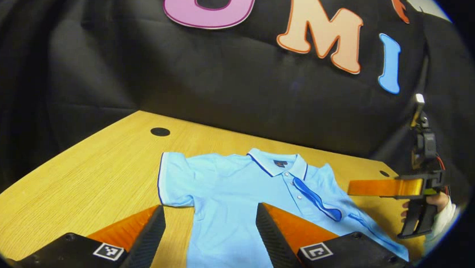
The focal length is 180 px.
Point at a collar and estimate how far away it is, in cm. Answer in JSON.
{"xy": [262, 157], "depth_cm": 41.8}
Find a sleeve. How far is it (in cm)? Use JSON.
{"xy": [186, 176], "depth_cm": 29.7}
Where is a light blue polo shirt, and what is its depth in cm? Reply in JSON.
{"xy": [219, 184], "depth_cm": 29.3}
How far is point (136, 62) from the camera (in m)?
0.506
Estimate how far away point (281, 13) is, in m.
0.402
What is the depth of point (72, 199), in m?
0.173
